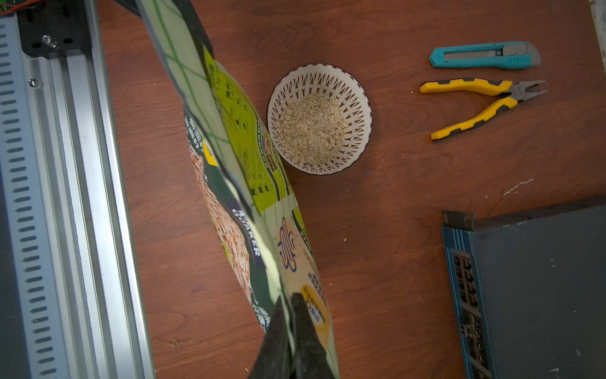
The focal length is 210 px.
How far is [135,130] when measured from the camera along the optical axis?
26.6 centimetres

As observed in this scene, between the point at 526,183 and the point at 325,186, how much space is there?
0.298 metres

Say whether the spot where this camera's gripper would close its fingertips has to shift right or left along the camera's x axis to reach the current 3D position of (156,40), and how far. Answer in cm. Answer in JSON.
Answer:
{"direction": "left", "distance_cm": 3.8}

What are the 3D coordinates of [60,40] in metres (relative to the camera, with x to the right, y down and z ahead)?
(-0.275, -0.162, 0.252)

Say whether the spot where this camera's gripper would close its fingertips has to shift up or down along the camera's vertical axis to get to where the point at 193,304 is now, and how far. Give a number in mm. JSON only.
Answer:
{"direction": "down", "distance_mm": 87}

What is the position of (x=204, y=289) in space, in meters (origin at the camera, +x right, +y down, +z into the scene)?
(-0.109, 0.121, 0.266)

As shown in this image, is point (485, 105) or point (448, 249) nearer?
point (448, 249)

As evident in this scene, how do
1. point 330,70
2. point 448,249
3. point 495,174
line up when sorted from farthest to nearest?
point 495,174
point 448,249
point 330,70

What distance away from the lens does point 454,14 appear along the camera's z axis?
312 millimetres

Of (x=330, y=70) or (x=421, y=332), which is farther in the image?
(x=421, y=332)

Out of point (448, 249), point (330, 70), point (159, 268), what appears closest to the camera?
point (330, 70)

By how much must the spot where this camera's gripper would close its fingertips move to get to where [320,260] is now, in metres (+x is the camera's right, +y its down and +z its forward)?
(0.037, 0.040, 0.182)

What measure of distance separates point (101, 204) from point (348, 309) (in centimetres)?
33.4

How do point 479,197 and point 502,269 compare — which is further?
point 479,197

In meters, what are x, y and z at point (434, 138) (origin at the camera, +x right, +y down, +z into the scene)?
(0.195, -0.061, 0.291)

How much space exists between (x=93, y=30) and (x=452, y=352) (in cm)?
60.8

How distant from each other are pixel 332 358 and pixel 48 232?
0.339 metres

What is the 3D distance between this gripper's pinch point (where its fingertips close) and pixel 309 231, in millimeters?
183

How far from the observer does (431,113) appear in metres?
0.301

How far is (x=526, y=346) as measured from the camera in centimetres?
25.1

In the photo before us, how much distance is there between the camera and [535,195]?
0.309 m

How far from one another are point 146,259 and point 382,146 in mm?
334

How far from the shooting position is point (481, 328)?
25.7cm

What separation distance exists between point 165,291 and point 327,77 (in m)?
0.309

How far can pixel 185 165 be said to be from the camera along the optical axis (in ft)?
0.884

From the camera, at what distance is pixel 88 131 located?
0.260 metres

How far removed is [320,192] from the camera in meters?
0.282
